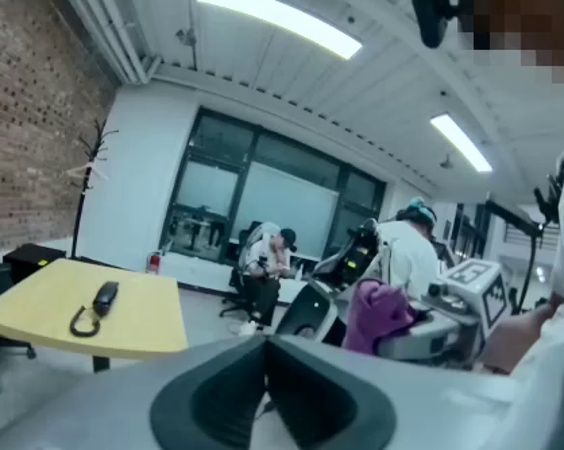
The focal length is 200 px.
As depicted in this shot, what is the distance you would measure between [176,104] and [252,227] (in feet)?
6.66

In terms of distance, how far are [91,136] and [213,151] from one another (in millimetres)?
1716

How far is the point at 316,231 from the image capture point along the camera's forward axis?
353.5cm

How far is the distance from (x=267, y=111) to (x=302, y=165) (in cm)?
108.4

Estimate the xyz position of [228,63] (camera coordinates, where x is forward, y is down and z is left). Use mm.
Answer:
(2098, -2013, 611)

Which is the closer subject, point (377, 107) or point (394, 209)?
point (377, 107)

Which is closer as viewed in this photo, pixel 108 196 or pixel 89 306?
pixel 89 306

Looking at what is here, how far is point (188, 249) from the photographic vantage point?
284.7cm

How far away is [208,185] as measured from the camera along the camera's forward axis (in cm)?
290.8

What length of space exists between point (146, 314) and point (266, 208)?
2721mm

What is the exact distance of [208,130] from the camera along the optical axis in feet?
9.35

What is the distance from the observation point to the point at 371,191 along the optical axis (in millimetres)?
3946

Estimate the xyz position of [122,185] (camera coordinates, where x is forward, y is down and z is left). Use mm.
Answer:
(2177, -557, 2080)

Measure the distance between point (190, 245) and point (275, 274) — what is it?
5.322ft

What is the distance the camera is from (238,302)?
250.2cm

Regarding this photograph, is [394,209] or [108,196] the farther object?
[394,209]

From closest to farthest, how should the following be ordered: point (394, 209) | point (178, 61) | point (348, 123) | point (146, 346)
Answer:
point (146, 346)
point (178, 61)
point (348, 123)
point (394, 209)

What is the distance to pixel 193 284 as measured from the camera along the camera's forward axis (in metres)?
2.58

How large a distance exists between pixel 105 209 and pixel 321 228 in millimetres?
3364

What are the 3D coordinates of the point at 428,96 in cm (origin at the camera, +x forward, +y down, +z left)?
(174.4, -137.5, -157.5)

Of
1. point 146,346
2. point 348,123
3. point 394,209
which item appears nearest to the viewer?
point 146,346

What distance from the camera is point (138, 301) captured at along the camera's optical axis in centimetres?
61.6

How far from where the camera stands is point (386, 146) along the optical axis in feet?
10.37
